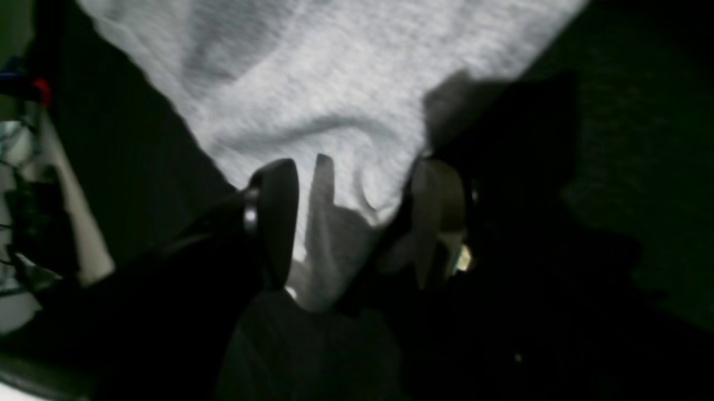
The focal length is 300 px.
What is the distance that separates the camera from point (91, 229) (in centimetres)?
36.1

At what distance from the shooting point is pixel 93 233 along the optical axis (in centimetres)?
36.0

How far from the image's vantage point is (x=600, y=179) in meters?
0.097

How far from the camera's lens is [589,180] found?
0.098 metres

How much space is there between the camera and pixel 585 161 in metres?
0.098

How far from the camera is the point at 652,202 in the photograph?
0.299 feet

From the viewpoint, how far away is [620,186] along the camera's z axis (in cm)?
9.4

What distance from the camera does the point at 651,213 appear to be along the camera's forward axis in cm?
9.2
